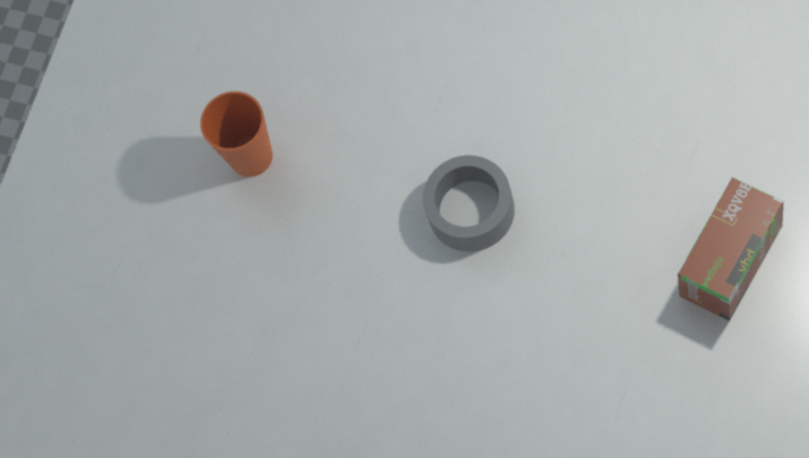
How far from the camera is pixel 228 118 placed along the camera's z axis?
2637 millimetres

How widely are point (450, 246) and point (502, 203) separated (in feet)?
0.28

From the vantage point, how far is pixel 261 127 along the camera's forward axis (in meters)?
2.57

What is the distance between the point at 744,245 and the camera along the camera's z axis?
246.9 cm

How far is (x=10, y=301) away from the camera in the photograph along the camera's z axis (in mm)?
2660

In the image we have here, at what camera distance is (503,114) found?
2.65 m

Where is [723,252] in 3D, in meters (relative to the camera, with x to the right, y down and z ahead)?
(0.357, 0.026, 2.470)

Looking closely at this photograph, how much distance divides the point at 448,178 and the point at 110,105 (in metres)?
0.45

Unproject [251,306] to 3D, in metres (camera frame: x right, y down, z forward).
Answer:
(-0.181, 0.092, 2.613)

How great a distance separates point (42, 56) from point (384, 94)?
1.25 metres

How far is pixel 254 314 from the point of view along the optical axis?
8.560 ft

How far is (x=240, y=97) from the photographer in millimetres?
2599

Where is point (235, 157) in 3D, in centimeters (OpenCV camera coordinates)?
(-19.9, -8.4, 259.4)

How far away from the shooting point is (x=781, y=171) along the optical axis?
257.9 centimetres

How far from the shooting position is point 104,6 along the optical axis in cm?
278.5

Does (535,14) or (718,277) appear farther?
(535,14)

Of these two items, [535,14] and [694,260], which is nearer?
[694,260]

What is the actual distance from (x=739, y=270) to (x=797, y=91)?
27.4 cm

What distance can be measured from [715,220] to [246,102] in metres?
0.57

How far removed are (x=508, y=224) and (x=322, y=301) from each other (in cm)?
23.7

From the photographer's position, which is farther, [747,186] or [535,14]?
[535,14]
